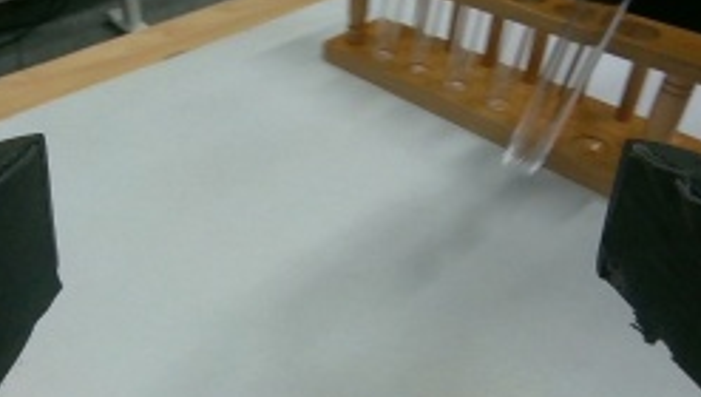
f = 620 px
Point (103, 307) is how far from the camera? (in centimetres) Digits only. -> 26.9
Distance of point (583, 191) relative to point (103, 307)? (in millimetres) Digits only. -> 255
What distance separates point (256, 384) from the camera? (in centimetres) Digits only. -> 24.9
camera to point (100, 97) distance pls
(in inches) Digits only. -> 15.8
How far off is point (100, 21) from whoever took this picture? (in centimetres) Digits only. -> 187.7
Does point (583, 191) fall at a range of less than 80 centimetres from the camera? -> yes
